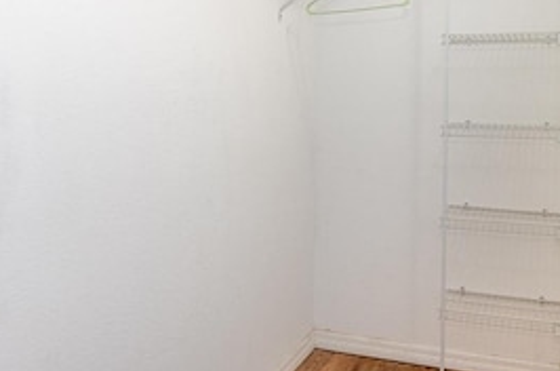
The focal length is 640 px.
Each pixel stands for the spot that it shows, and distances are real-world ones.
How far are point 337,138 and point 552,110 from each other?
97cm

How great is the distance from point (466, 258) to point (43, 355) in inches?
81.0

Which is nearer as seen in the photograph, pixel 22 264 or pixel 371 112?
pixel 22 264

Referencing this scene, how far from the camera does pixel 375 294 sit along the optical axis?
321 cm

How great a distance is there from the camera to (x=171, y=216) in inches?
77.2

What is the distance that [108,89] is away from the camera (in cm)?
163

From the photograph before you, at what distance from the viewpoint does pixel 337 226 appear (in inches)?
127

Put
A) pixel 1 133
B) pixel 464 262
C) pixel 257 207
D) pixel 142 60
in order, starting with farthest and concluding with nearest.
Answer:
pixel 464 262, pixel 257 207, pixel 142 60, pixel 1 133

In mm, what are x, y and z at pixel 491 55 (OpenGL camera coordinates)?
(947, 587, -2852)

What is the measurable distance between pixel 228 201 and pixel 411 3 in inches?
53.4

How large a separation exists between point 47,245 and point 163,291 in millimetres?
541

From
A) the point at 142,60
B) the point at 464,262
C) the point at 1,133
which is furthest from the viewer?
the point at 464,262

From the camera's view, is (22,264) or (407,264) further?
(407,264)

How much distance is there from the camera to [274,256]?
2773 millimetres

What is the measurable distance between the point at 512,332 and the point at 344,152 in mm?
1089

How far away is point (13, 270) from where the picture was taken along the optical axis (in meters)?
1.38

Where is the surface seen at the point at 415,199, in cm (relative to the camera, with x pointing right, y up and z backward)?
(63, -5, -307)

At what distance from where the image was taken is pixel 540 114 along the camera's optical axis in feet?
9.21

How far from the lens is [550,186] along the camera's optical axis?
2853 mm

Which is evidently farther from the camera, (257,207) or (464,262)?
(464,262)

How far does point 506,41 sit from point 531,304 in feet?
3.80

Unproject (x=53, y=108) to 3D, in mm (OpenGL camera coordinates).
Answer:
(-520, 179, -1449)

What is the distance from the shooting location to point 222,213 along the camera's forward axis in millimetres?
2273
